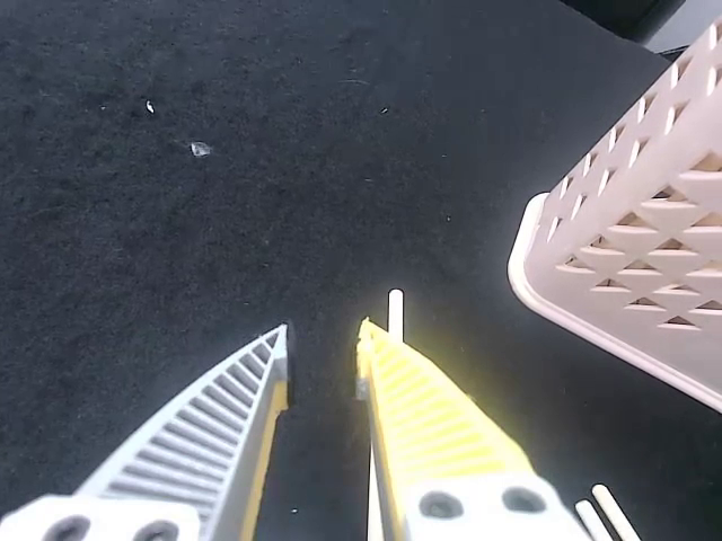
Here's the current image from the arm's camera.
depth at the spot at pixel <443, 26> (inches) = 12.2
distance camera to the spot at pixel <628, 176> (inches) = 6.8
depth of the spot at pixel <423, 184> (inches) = 9.7
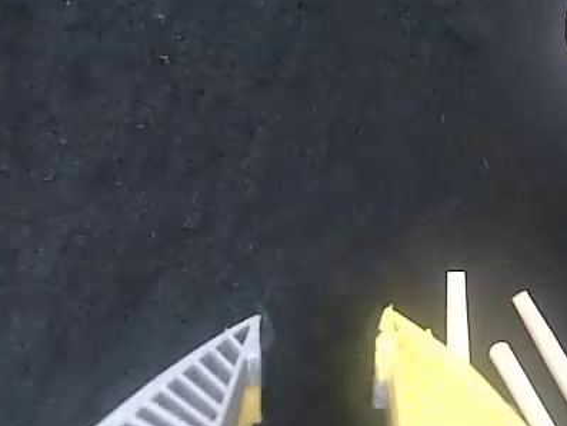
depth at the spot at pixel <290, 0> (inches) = 6.8
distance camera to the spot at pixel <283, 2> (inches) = 6.8
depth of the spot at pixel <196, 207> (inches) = 6.4
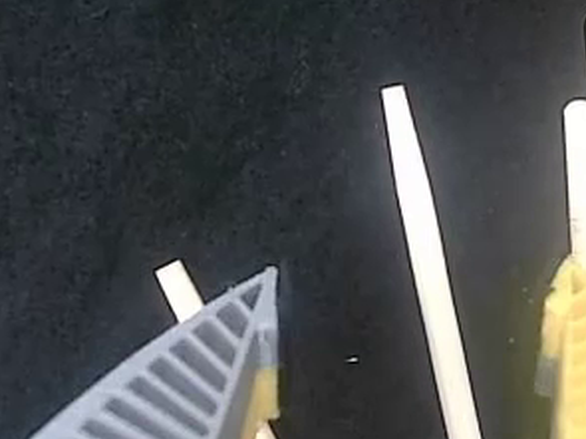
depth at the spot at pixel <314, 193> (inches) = 6.2
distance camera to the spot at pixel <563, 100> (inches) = 6.2
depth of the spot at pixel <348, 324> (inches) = 6.2
